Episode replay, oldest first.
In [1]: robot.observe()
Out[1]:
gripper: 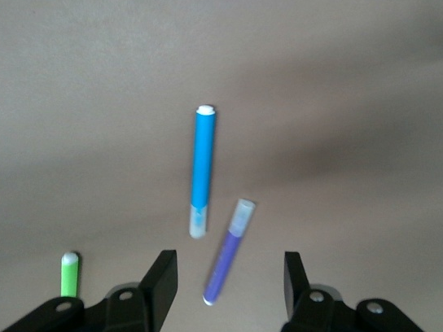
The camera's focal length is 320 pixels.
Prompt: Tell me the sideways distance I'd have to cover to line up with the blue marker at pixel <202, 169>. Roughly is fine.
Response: 4 cm to the left

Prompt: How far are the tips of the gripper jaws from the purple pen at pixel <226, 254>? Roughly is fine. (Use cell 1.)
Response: 17 cm

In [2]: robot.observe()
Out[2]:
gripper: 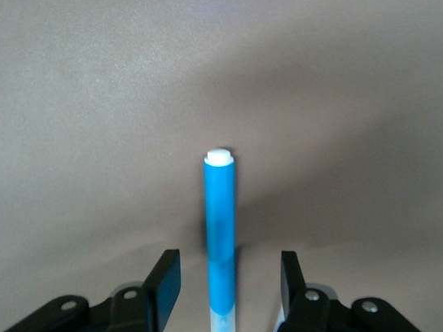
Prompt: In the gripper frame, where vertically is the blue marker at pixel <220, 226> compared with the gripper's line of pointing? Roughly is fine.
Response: 2 cm up

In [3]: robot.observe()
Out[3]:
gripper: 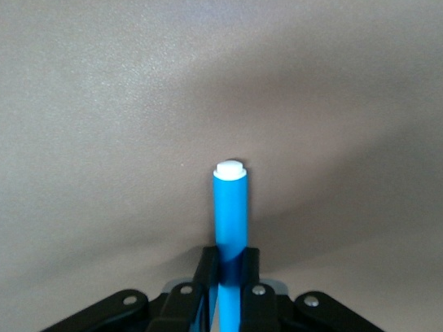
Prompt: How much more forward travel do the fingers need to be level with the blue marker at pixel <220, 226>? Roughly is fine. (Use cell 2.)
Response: 1 cm

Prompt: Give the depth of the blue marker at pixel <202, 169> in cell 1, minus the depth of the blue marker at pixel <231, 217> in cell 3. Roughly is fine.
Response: 14 cm

